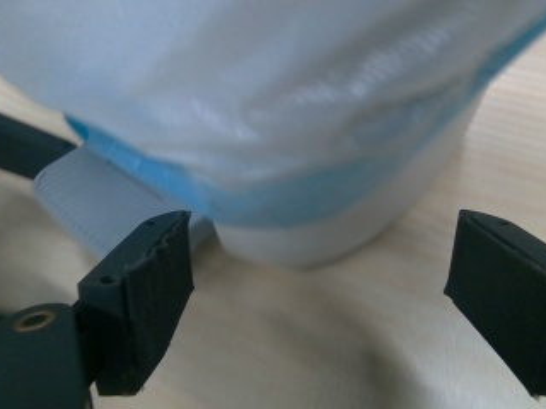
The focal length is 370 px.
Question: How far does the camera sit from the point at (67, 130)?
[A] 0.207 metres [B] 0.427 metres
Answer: A

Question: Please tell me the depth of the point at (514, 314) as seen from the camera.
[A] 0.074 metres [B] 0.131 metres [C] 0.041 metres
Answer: A

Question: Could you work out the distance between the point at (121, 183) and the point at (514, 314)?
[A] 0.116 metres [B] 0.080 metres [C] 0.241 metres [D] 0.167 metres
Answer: A

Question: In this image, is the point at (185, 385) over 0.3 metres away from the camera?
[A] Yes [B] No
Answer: B

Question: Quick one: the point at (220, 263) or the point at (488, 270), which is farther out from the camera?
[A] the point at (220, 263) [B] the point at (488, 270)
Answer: A

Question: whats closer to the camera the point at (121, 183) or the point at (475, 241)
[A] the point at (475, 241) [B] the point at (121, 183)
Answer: A

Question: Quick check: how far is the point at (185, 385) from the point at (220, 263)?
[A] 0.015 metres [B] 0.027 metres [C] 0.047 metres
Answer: C

